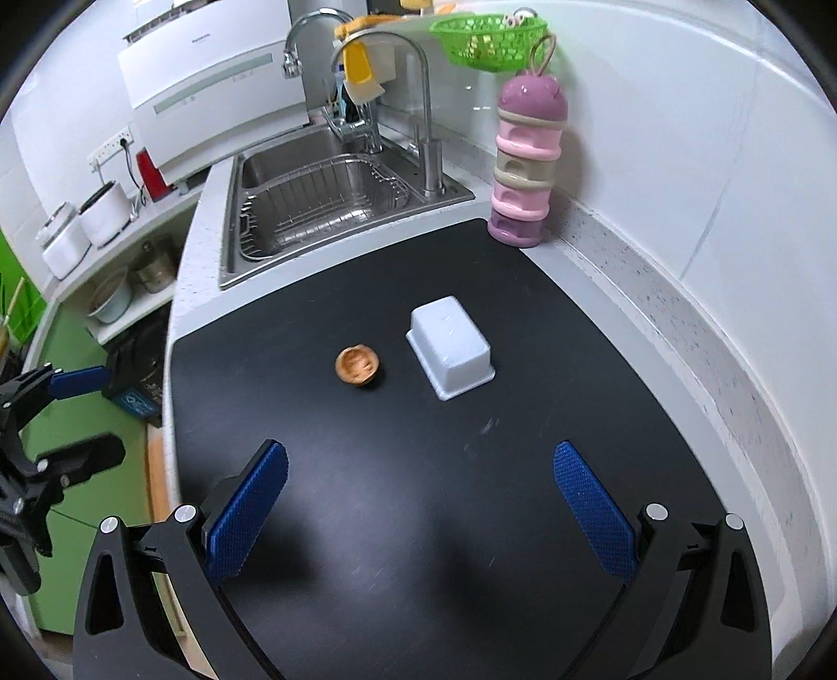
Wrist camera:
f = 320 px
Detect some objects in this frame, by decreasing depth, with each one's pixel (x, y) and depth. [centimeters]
metal dish rack: [328, 197], 65.5 cm
stainless steel sink: [292, 194], 61.5 cm
metal faucet: [429, 155], 41.0 cm
white plastic box: [453, 354], 24.7 cm
pink stacked container: [533, 108], 22.7 cm

